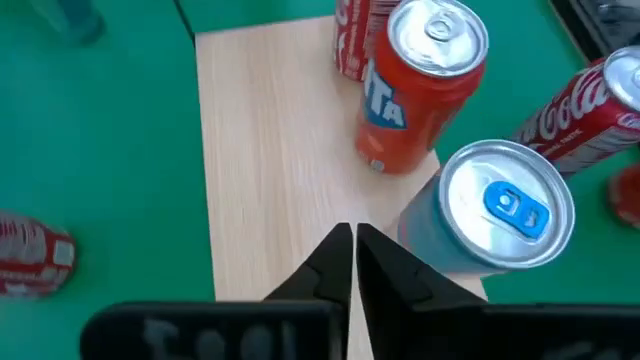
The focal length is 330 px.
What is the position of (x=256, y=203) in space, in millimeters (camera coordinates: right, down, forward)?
(-56, 17, 265)

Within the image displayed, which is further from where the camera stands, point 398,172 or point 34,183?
point 34,183

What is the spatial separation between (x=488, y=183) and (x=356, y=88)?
7.81 inches

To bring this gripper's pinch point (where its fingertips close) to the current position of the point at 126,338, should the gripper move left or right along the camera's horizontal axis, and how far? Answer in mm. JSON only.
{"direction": "left", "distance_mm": 32}

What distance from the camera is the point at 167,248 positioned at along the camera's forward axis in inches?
11.68

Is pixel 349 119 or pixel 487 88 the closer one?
pixel 349 119

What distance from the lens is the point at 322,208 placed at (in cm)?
26.4

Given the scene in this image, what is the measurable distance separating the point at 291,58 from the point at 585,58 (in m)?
0.345

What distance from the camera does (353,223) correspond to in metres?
0.260

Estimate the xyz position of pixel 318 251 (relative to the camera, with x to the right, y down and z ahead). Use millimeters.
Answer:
(-2, 17, 82)

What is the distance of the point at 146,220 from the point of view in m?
0.305

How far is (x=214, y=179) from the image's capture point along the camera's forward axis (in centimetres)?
27.2

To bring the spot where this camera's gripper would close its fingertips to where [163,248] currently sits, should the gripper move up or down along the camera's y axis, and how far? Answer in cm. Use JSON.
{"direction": "down", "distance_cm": 4.2}

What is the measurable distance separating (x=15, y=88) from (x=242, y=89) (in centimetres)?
26.8

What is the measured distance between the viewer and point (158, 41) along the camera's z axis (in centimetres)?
37.9

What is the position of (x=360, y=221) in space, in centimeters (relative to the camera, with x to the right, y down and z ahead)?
(2.8, 3.1, 26.0)

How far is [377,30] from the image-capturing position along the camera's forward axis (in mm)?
243

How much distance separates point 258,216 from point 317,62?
0.160 metres

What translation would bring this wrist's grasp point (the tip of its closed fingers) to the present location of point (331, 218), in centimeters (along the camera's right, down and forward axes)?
(-0.5, 1.0, 15.2)

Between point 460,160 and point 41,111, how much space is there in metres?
0.422

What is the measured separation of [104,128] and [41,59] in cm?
12.9

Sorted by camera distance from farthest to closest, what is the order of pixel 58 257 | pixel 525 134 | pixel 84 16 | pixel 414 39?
pixel 84 16
pixel 525 134
pixel 58 257
pixel 414 39

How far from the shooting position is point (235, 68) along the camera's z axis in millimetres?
311

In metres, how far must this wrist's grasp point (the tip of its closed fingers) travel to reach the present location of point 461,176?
0.055

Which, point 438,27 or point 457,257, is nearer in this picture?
point 457,257

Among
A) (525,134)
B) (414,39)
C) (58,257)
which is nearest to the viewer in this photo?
(414,39)

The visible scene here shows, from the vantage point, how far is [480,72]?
0.568ft
